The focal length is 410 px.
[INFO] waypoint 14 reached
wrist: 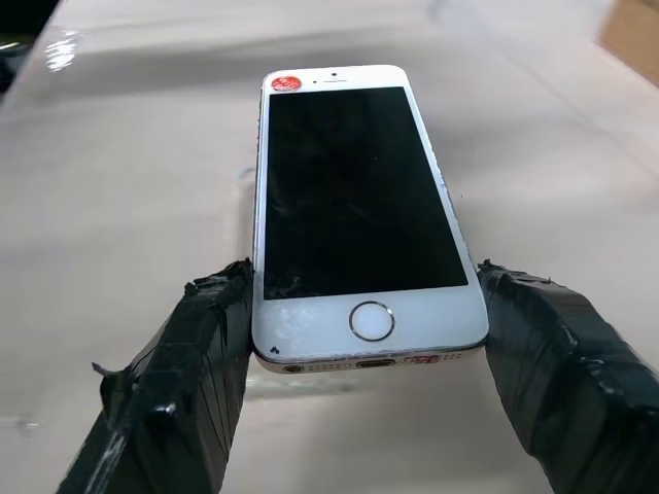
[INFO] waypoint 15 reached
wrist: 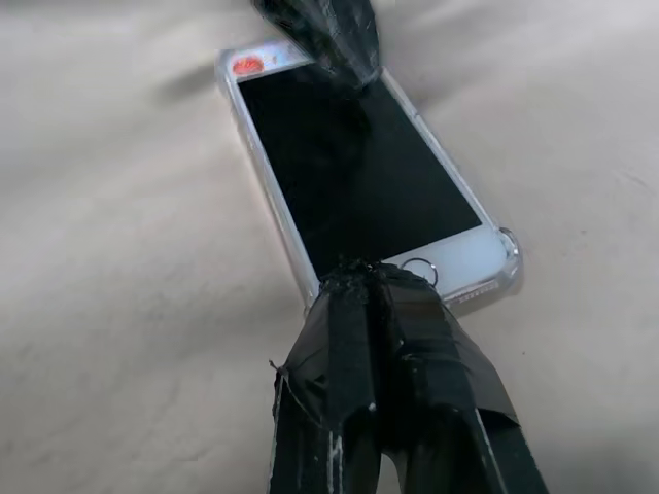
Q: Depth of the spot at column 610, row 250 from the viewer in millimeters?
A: about 117 mm
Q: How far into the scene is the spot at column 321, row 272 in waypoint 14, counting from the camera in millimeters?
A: about 101 mm
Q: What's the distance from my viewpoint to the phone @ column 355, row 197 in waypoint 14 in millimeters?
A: about 118 mm
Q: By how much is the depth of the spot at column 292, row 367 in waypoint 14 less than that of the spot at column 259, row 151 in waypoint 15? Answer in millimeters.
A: 41 mm
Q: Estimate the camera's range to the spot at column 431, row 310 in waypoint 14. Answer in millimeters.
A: about 94 mm
